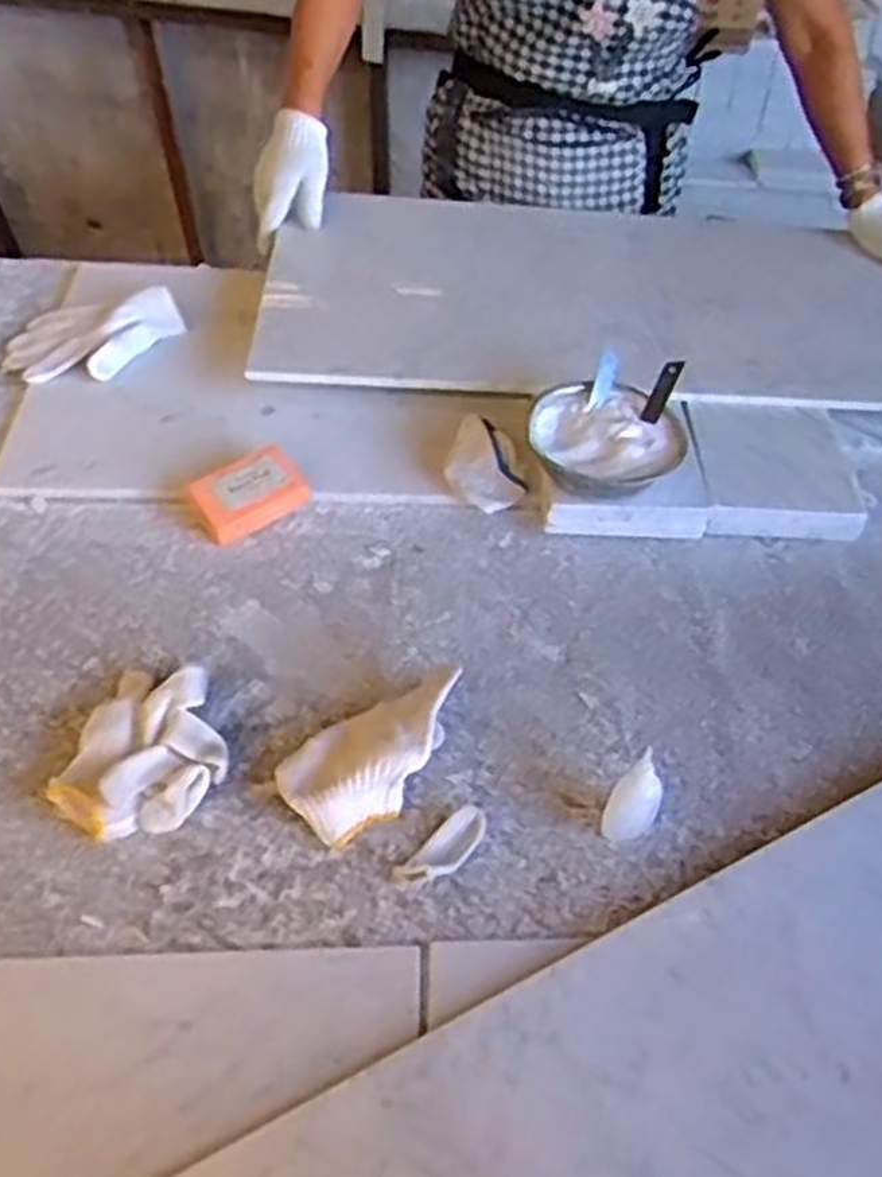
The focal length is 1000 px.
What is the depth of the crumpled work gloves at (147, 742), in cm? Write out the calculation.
Edge pixels: (51, 779), (225, 777)
Actual size ~ 12.4 cm
Size in the image = sqrt((225 - 51)**2 + (779 - 777)**2) = 174 px
Distance from the camera = focal length * actual size / size in the image = 1000 * 12.4 / 174 = 71.3 cm
